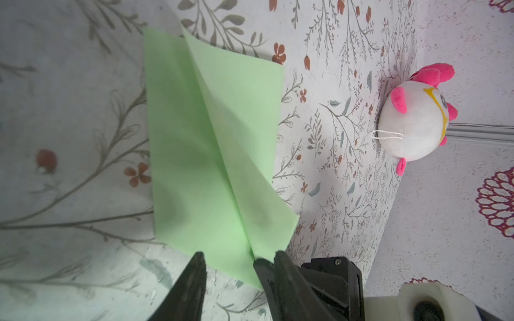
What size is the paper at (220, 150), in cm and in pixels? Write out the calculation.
Real span: about 15.8 cm
Edges: (213, 47), (230, 275)
Span in pixels = sqrt((230 - 213)^2 + (275 - 47)^2) = 229 px
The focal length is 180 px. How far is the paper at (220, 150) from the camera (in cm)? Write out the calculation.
Depth = focal length * real span / span in pixels = 180 * 15.8 / 229 = 12.4 cm
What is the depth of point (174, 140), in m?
0.099
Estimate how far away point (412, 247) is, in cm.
59.0
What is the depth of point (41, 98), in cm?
6.6
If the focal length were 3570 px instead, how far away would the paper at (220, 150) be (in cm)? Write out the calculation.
Depth = focal length * real span / span in pixels = 3570 * 15.8 / 229 = 246.3 cm
